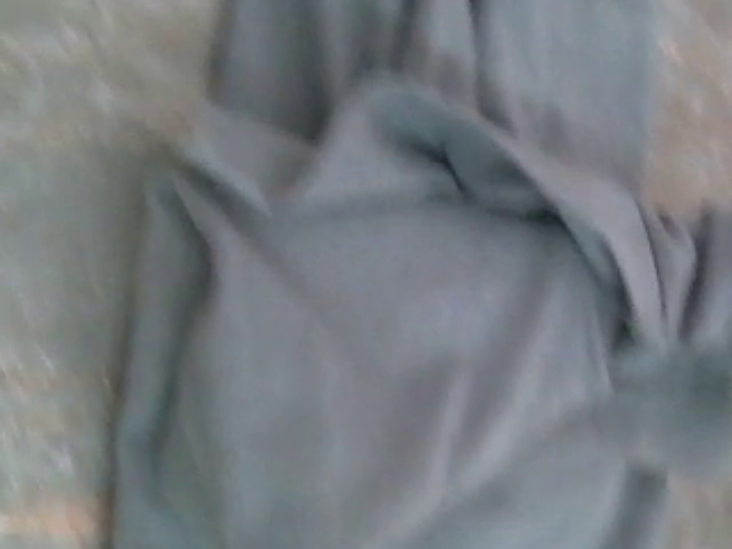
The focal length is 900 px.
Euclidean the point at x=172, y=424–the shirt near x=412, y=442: 6.1 centimetres
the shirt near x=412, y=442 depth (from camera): 22.8 centimetres
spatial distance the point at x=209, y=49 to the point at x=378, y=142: 5.8 centimetres
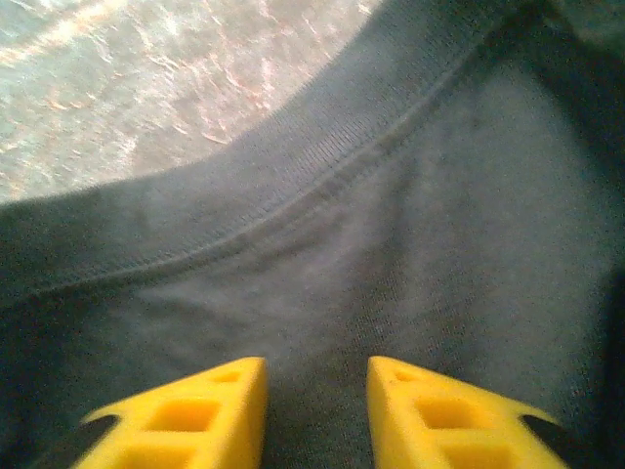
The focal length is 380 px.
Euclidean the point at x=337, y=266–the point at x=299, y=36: 7.1 centimetres
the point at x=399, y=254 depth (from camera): 9.9 centimetres
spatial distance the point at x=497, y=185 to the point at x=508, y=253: 1.8 centimetres
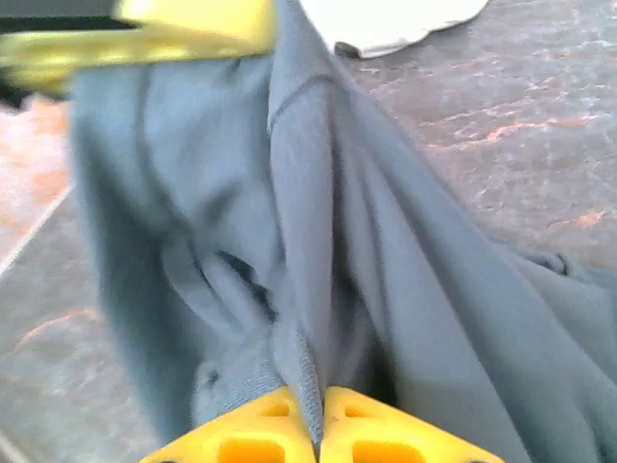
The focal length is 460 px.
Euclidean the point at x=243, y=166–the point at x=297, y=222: 3.1 centimetres
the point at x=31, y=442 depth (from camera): 40.4 centimetres
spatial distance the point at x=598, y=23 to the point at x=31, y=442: 65.5 centimetres
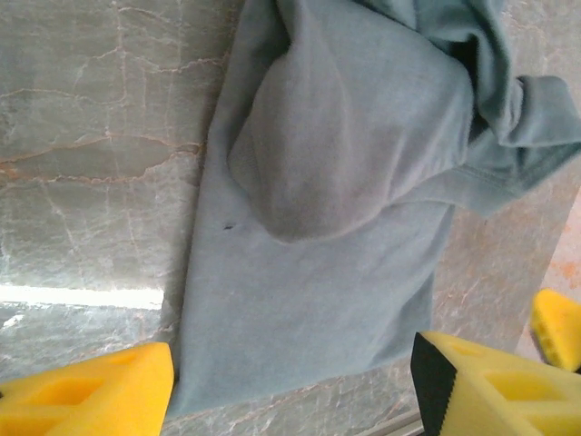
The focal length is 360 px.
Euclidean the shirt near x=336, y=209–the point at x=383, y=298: 12.2 centimetres
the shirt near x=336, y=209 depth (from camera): 13.4 centimetres
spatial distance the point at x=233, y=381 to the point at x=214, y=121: 13.5 centimetres
